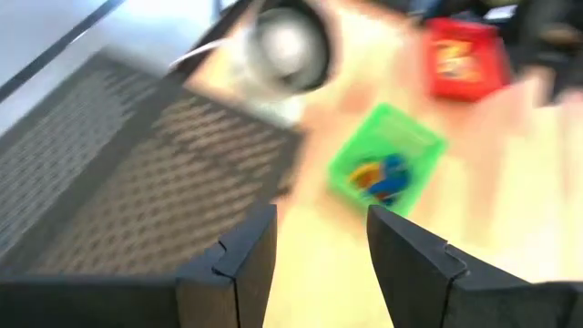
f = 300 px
Which direction and how far sideways to align the fingertips with the slotted basket at (389, 135)?
Around 13.8 cm to the right.

how far is the slotted basket at (389, 135) in front of gripper along the direction its pointing
Something like 35.7 cm.

